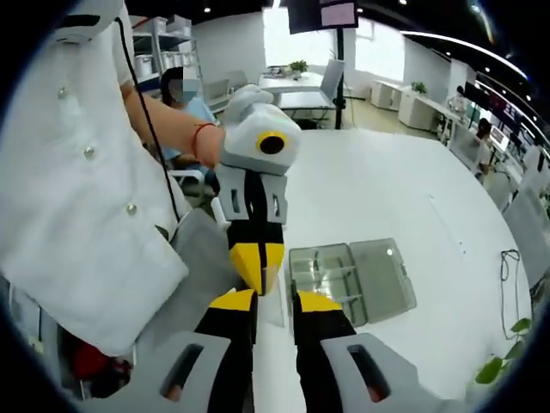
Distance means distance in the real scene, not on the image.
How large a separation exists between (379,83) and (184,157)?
462.8 cm

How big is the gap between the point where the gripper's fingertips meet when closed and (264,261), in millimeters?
38

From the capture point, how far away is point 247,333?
63 mm

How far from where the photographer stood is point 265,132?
0.146 metres

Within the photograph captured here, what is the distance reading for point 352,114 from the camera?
9.821 ft

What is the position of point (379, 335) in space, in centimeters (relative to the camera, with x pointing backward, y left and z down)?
(-23.2, -18.8, 22.6)

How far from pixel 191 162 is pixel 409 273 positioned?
1171 mm

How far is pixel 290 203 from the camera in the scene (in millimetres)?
467

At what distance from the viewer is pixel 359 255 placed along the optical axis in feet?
1.051

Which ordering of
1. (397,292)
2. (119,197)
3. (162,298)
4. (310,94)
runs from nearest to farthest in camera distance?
(119,197)
(162,298)
(397,292)
(310,94)

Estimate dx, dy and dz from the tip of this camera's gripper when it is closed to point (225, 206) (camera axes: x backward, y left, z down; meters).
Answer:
(-0.034, 0.049, -0.066)

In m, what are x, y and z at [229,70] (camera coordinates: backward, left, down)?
(-2.991, 0.987, -3.009)

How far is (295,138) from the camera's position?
0.158 m

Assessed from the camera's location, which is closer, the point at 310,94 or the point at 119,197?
the point at 119,197

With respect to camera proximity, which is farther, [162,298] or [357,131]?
[357,131]

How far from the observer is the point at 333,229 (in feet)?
1.324

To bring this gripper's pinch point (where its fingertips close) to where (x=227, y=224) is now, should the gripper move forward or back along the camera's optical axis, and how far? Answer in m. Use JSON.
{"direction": "forward", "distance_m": 0.031}

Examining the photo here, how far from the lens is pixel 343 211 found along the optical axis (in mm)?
437

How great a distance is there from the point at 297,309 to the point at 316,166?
538 mm

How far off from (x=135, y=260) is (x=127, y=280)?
0.025 meters

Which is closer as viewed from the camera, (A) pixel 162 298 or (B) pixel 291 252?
(A) pixel 162 298

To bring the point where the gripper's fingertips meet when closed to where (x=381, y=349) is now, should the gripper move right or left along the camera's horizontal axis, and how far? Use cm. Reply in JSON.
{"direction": "right", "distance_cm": 3.5}

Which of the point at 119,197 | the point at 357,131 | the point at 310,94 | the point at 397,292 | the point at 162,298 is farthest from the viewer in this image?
the point at 310,94

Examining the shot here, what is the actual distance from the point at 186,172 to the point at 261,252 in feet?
3.028

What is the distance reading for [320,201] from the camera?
0.465 meters

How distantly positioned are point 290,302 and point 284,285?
0.121 feet

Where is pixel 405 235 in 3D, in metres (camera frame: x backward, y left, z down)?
(-0.369, -0.324, 0.062)
